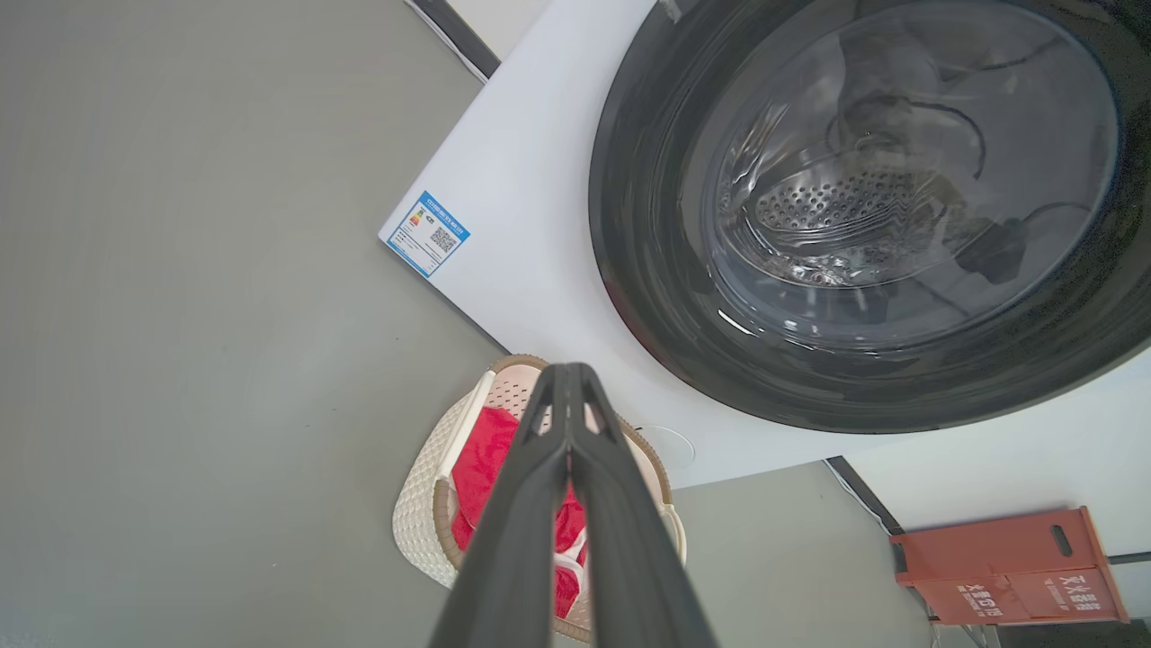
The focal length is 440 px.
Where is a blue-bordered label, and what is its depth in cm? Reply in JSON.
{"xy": [429, 235], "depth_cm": 54.9}
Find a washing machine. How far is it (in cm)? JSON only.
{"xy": [793, 201], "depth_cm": 41.5}
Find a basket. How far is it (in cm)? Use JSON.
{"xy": [425, 505], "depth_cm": 38.0}
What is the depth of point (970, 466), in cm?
110.1
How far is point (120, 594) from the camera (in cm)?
30.5
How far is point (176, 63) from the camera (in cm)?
51.6
